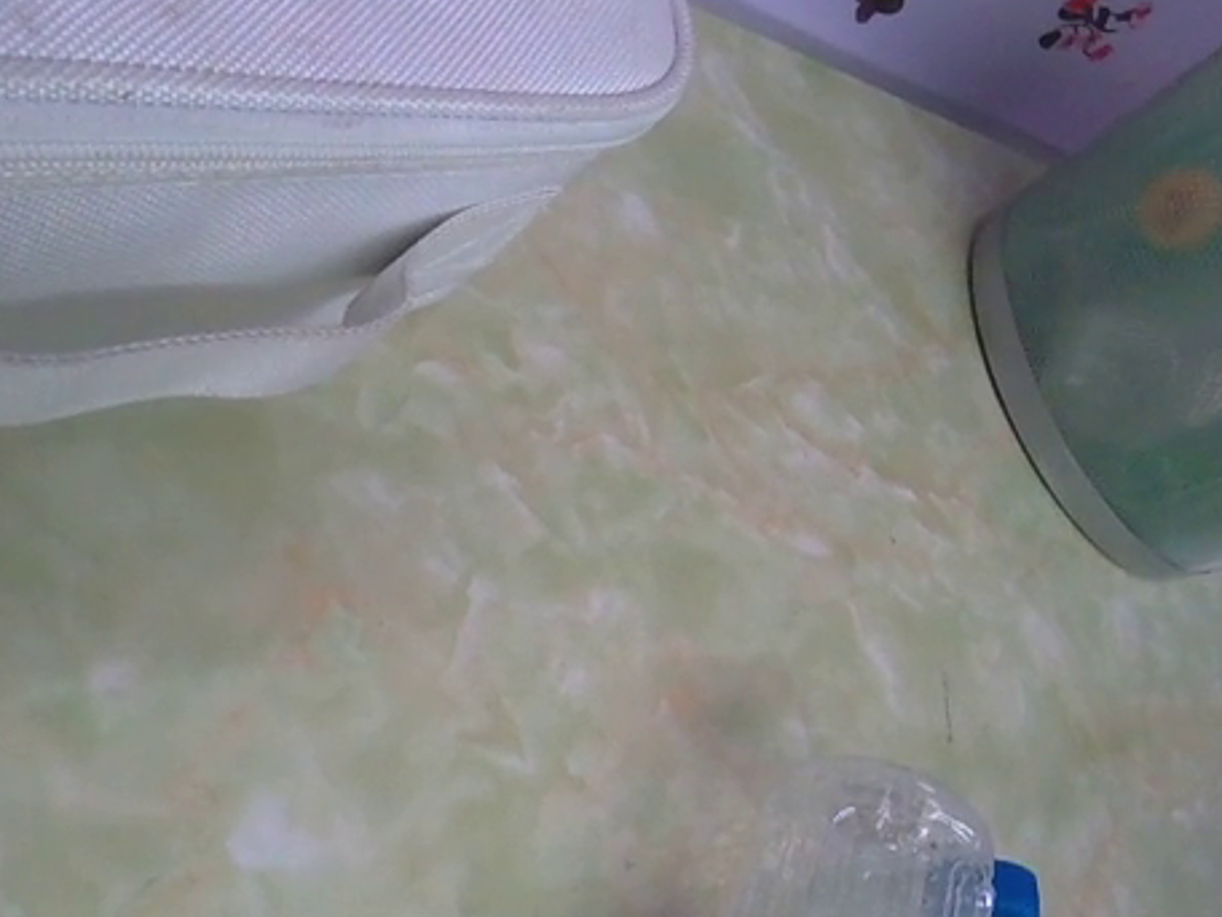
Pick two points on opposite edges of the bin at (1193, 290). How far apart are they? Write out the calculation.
Real span ≈ 21.6 cm
Opposite edges: (1175, 84), (1175, 572)
Span in the image = 572 - 84 = 488 px
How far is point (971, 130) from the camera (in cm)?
56.1
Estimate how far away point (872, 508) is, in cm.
39.6
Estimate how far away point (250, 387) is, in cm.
21.9
